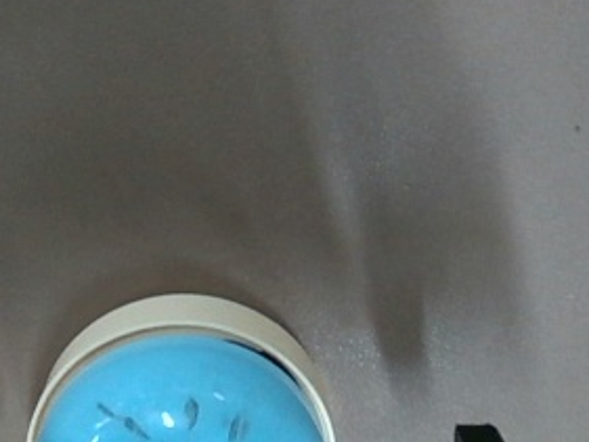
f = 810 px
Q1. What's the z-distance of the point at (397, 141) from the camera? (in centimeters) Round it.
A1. 17 cm.

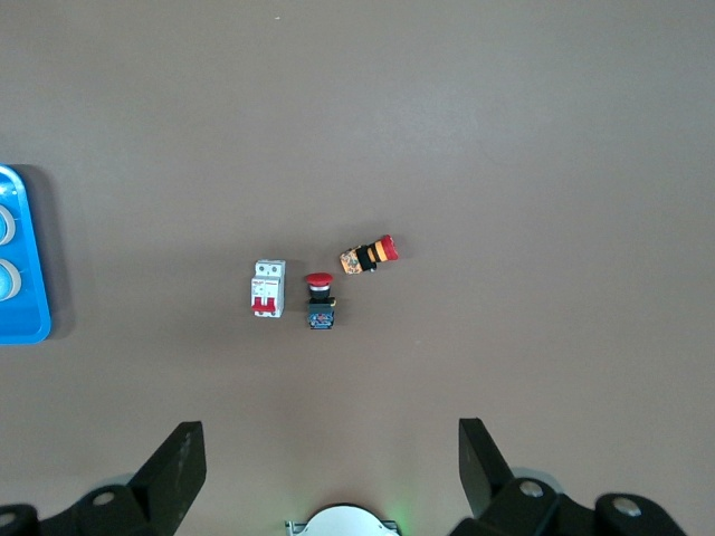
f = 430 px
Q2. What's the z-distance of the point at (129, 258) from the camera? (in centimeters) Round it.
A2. 64 cm.

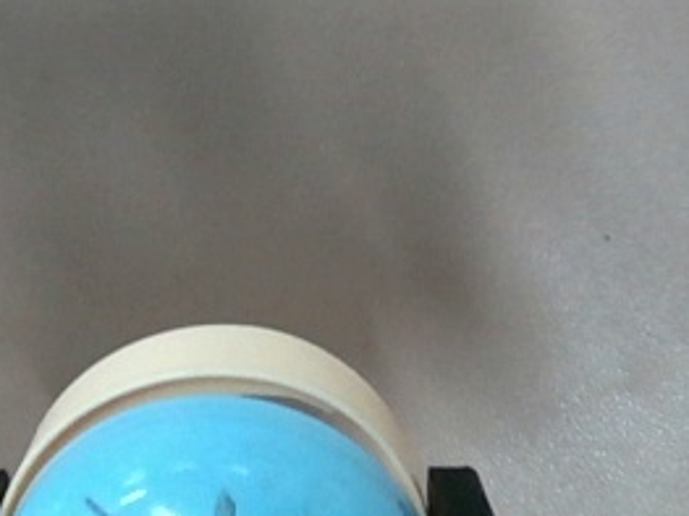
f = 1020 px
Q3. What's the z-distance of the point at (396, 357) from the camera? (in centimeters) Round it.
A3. 21 cm.

